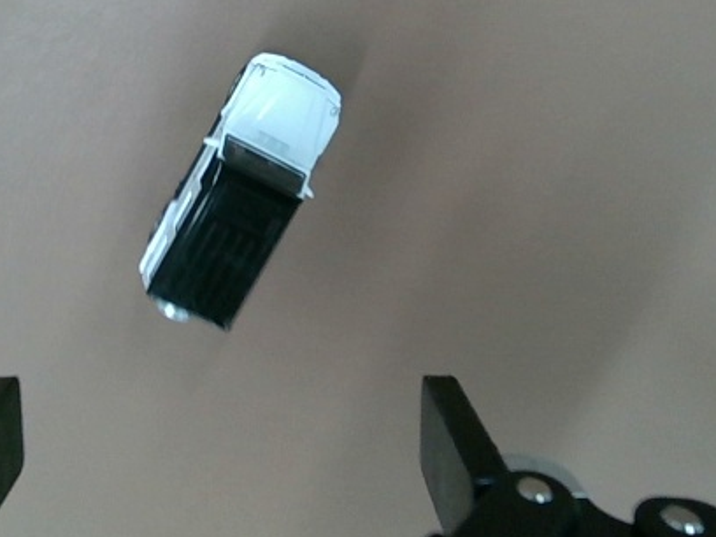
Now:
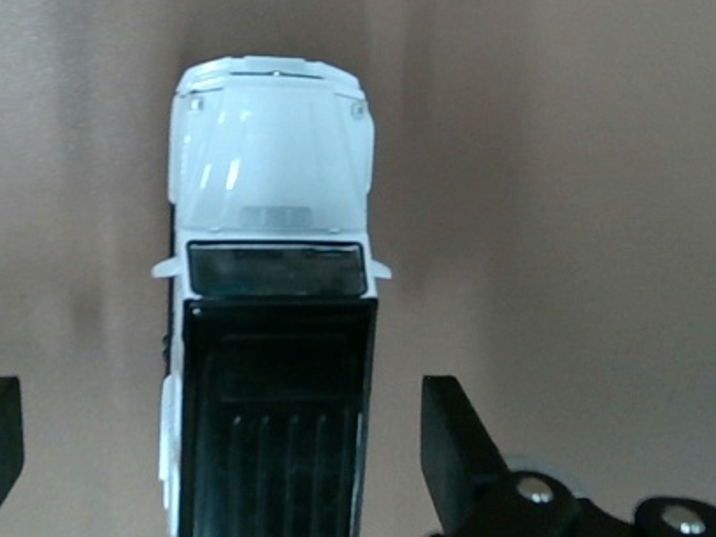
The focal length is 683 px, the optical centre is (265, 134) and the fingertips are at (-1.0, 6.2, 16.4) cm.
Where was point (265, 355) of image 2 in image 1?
[242, 199]
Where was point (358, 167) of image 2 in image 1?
[320, 139]
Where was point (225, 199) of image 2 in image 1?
[253, 123]
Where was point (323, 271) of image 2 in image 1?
[283, 177]
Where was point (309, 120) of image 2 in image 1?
[309, 105]
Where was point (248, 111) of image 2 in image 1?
[283, 87]
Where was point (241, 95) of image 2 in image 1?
[283, 78]
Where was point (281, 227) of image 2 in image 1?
[272, 148]
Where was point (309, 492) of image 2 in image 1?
[229, 274]
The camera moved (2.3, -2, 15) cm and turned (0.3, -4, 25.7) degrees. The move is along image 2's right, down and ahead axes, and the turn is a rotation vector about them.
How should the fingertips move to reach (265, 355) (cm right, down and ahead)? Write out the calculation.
Same point in image 1: (242, 199)
Lens distortion: small
Corrected for the turn = (242, 199) rotated by (-0.3, 4, -25.7) degrees = (319, 196)
Shift in y = 196 - 355 = -159 px
Pixels from centre = 196 - 134 = 62 px
Depth = (focal length · move down - pixels from centre · move ahead) / shift = (683 · (-2) - 62 · 15) / (-159) = (-1366 - 930) / (-159) = -2296 / (-159) = 14.4 cm
Right of the camera = (x - centre x) · depth / focal length = (265 - 265) · 14.4 / 683 = 0.0 cm
Down from the camera = (y - centre y) · depth / focal length = (355 - 134) · 14.4 / 683 = 4.7 cm
From the fingertips = (right, down, depth) - fingertips = (0.0, 4.7, 14.4) - (-1.0, 6.2, 16.4) = (1.0, -1.5, -2.0) cm
If I closed now, would that point be between the fingertips? maybe
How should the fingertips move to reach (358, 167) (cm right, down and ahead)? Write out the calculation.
Same point in image 1: (320, 139)
Lens distortion: small
Corrected for the turn = (320, 139) rotated by (-0.3, 4, -25.7) degrees = (364, 107)
Shift in y = 107 - 167 = -60 px
Pixels from centre = 107 - 134 = -27 px
Depth = (focal length · move down - pixels from centre · move ahead) / shift = (683 · (-2) - (-27) · 15) / (-60) = (-1366 - (-405)) / (-60) = -961 / (-60) = 16.0 cm
Right of the camera = (x - centre x) · depth / focal length = (358 - 265) · 16.0 / 683 = 2.2 cm
Down from the camera = (y - centre y) · depth / focal length = (167 - 134) · 16.0 / 683 = 0.8 cm
From the fingertips = (right, down, depth) - fingertips = (2.2, 0.8, 16.0) - (-1.0, 6.2, 16.4) = (3.2, -5.4, -0.4) cm
If I closed now, would that point be between the fingertips? no
